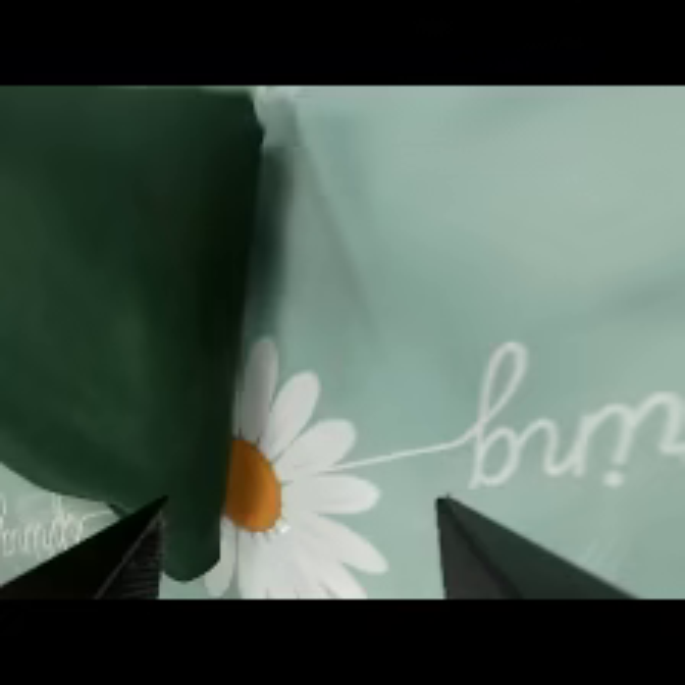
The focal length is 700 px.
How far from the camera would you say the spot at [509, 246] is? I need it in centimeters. I'd say 17.7 cm.
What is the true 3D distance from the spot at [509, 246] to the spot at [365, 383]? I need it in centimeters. I get 6.2 cm.
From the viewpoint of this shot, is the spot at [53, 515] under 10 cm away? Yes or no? No
